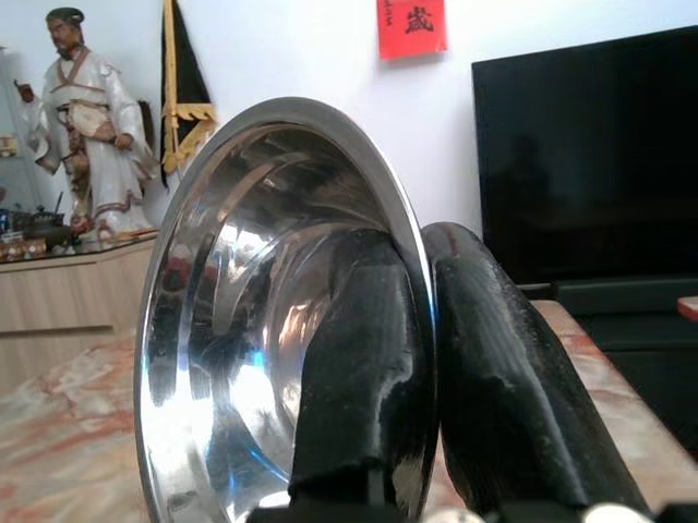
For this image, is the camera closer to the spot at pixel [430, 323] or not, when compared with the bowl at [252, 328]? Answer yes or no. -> Yes.
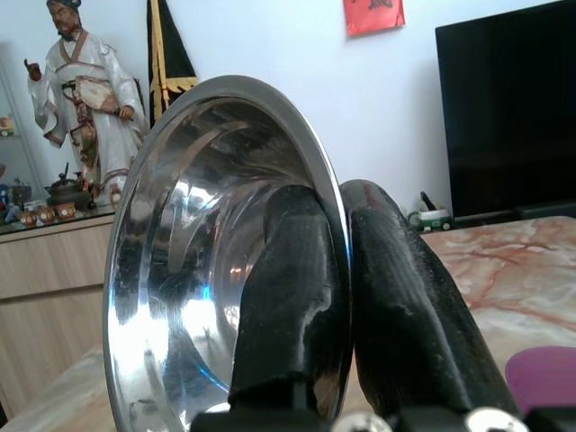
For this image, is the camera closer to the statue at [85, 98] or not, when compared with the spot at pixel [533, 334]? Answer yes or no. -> No.
